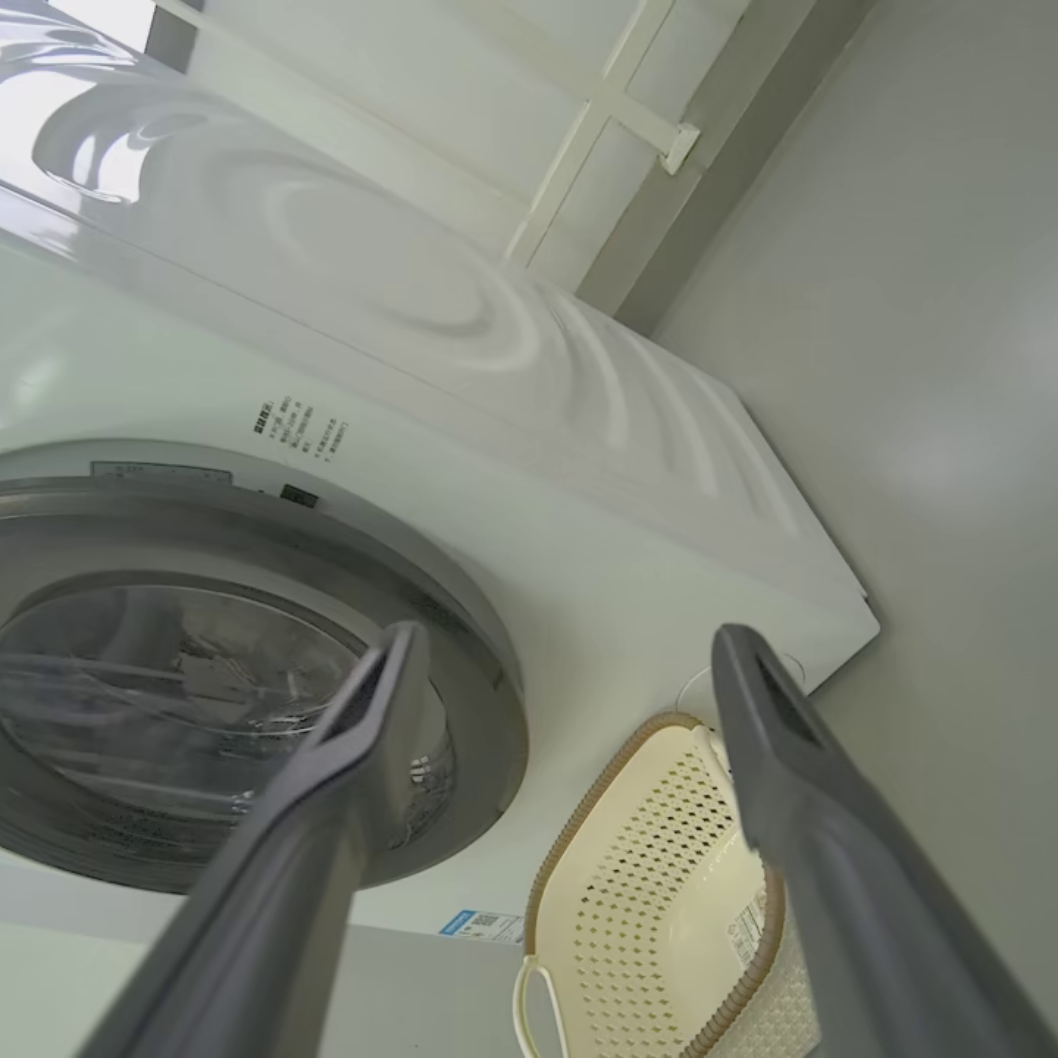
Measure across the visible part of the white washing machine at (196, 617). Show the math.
Physical size: about 68.2 cm
Endpoints: (155, 890), (272, 129)
Apparent size = sqrt((272 - 155)^2 + (890 - 129)^2) = 770 px
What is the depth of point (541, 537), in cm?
48.3
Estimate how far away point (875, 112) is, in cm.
87.9
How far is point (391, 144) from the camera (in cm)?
120.2
